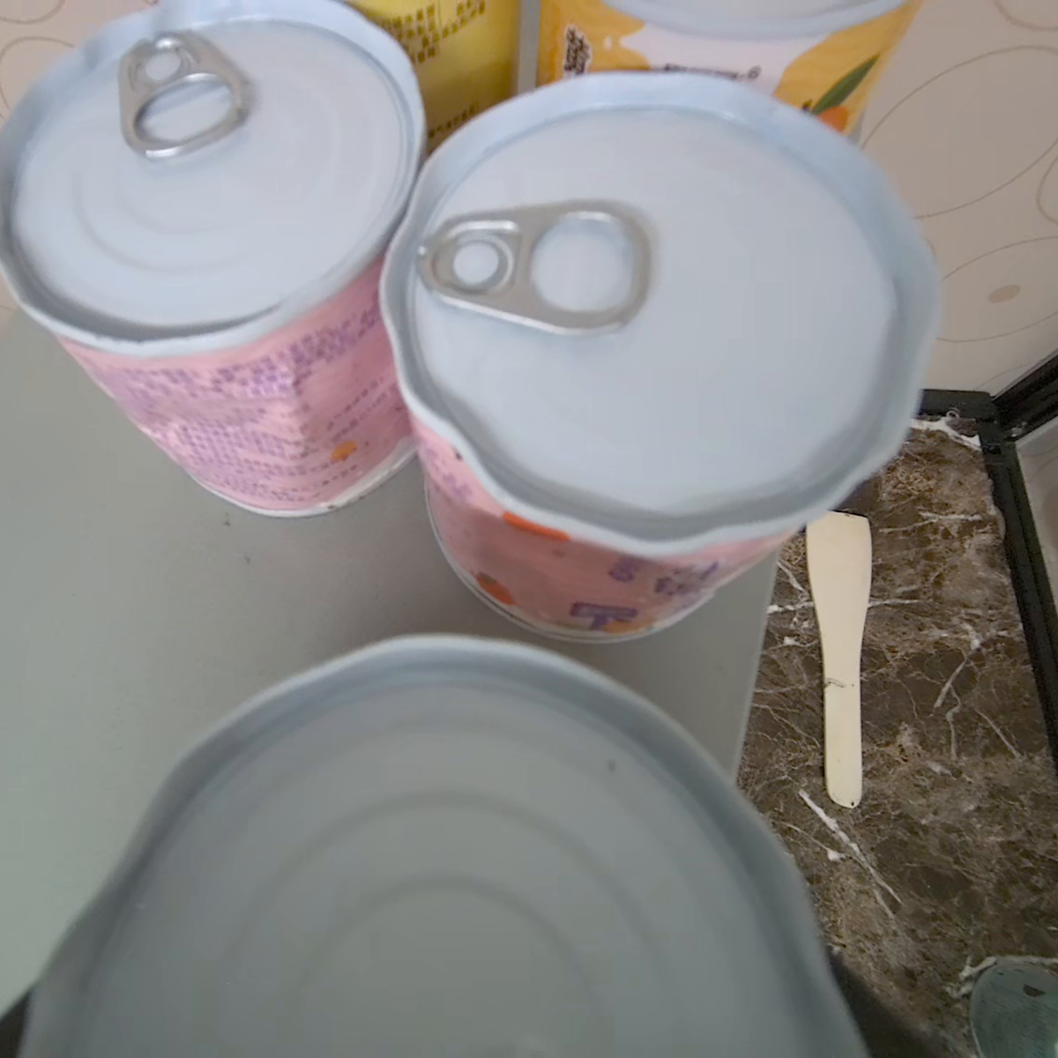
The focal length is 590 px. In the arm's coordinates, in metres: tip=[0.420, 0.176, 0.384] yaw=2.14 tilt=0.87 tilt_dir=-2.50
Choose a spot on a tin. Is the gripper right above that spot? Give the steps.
Tin: at (800, 49)
Where the gripper would land: (449, 848)
Error right in the picture ≈ 0.065 m
Error up in the picture ≈ 0.119 m
Picture right, in the arm's axes = (cos(yaw), sin(yaw)) = (cos(2.14), sin(2.14)) = (-0.539, 0.842)
Picture up, in the arm's axes = (-sin(yaw), cos(yaw)) = (-0.842, -0.539)
Move = error right * picture right + error up * picture up = 0.065 * (-0.539, 0.842) + 0.119 * (-0.842, -0.539) = (-0.135, -0.009) m
New position = tip + move = (0.420, 0.176) + (-0.135, -0.009) = (0.285, 0.167) m
Length of the move = sqrt((-0.135)^2 + (-0.009)^2) = 0.135 m
Lined up (within 0.02 m)? 0.135 >= 0.02, so no
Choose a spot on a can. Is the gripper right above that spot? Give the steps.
Can: at (195, 204)
Where the gripper would land: (449, 848)
Error right in the picture ≈ -0.036 m
Error up in the picture ≈ 0.093 m
Picture right, in the arm's axes = (cos(yaw), sin(yaw)) = (cos(2.14), sin(2.14)) = (-0.539, 0.842)
Picture up, in the arm's axes = (-sin(yaw), cos(yaw)) = (-0.842, -0.539)
Move = error right * picture right + error up * picture up = -0.036 * (-0.539, 0.842) + 0.093 * (-0.842, -0.539) = (-0.059, -0.080) m
New position = tip + move = (0.420, 0.176) + (-0.059, -0.080) = (0.361, 0.096) m
Length of the move = sqrt((-0.059)^2 + (-0.080)^2) = 0.099 m
Lined up (within 0.02 m)? 0.099 >= 0.02, so no
